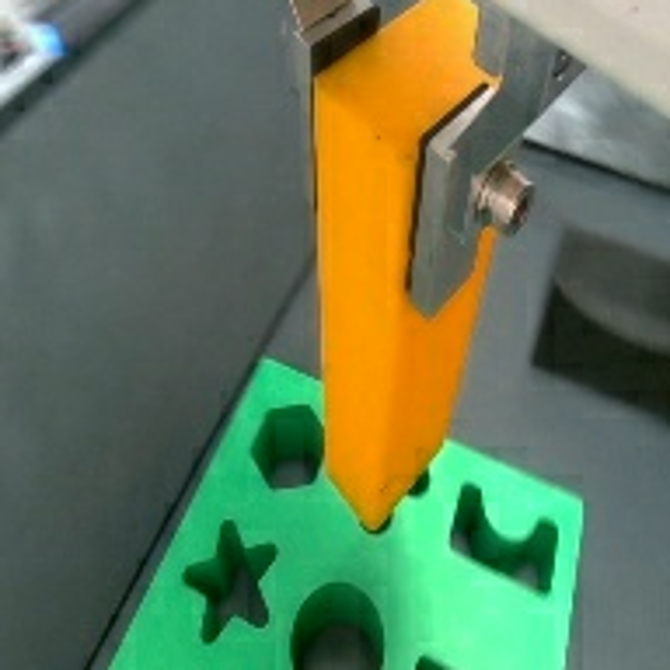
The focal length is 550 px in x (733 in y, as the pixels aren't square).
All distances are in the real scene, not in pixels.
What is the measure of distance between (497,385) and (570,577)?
5.95 inches

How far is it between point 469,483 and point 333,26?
0.270 meters

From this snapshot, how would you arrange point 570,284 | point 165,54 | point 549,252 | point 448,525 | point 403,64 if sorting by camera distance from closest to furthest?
point 403,64, point 448,525, point 165,54, point 570,284, point 549,252

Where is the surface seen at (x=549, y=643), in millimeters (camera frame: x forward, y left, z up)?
(299, -120, -129)

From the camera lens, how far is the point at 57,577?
1.109 ft

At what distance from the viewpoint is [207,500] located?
34.8cm

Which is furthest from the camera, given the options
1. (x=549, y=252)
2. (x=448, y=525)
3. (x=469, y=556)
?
(x=549, y=252)

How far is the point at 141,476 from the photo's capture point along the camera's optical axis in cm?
38.2

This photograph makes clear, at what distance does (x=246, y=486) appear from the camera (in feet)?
1.157

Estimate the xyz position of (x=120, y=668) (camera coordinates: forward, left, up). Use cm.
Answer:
(30.0, 11.8, -13.8)

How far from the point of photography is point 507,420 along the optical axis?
431mm

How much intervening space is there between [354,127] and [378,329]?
0.045 m

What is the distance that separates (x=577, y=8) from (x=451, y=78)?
0.193 feet

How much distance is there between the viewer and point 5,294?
337 mm

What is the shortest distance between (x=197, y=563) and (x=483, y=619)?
170mm

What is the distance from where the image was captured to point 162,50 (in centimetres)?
43.4

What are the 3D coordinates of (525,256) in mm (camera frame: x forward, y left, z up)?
(520, -183, 57)

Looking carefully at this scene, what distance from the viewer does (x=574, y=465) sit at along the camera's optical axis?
0.409 metres

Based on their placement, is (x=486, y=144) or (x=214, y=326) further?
(x=214, y=326)

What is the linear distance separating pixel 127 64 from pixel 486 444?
34.9 cm

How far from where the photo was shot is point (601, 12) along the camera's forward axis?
6.5 centimetres

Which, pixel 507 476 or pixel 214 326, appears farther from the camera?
pixel 214 326
